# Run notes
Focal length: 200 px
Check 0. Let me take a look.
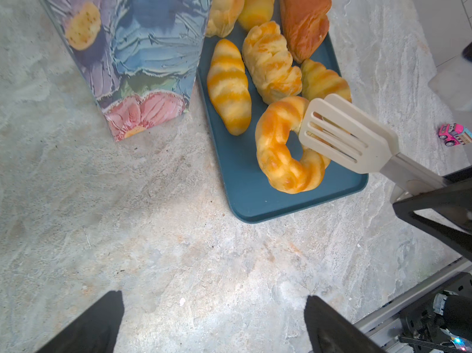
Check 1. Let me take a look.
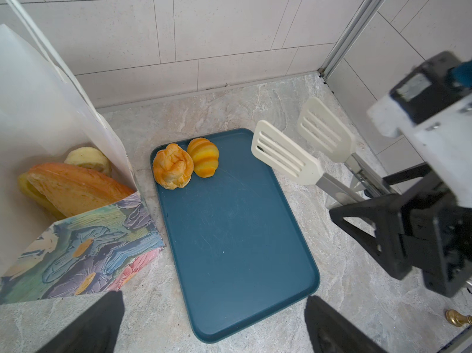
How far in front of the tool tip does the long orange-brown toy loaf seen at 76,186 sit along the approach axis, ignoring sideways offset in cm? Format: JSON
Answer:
{"value_cm": 16.1}
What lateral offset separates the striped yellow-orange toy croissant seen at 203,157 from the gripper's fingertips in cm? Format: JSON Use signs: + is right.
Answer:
{"right_cm": -2.0}
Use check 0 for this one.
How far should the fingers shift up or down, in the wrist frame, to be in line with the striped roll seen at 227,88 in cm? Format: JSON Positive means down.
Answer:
{"down_cm": -7.9}
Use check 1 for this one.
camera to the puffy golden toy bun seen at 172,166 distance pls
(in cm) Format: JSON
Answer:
{"value_cm": 40.1}
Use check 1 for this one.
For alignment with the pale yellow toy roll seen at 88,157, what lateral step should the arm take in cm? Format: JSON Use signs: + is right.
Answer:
{"right_cm": -18.1}
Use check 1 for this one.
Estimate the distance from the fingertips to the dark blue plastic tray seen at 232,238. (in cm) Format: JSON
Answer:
{"value_cm": 32.1}
